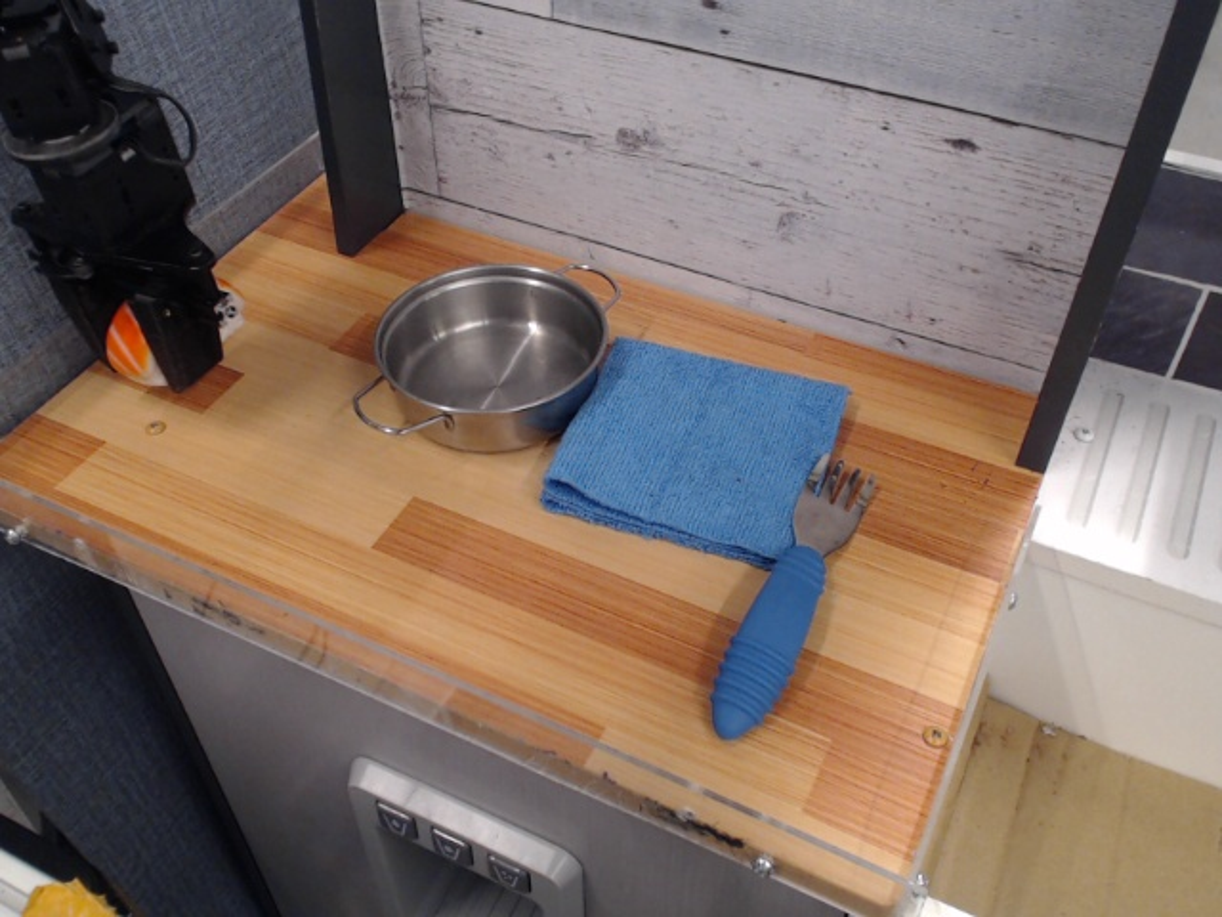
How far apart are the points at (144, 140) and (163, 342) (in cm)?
7.6
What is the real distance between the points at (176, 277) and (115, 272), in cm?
3.5
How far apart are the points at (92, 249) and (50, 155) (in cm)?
4.4
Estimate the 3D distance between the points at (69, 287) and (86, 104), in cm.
8.3
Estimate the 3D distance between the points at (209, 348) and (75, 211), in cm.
7.7
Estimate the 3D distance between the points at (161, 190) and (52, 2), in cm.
7.2
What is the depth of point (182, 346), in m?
0.45
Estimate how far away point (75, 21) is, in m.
0.38
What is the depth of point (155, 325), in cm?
44.4
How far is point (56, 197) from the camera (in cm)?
42.4
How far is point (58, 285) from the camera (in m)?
0.46
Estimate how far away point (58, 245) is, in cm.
46.1
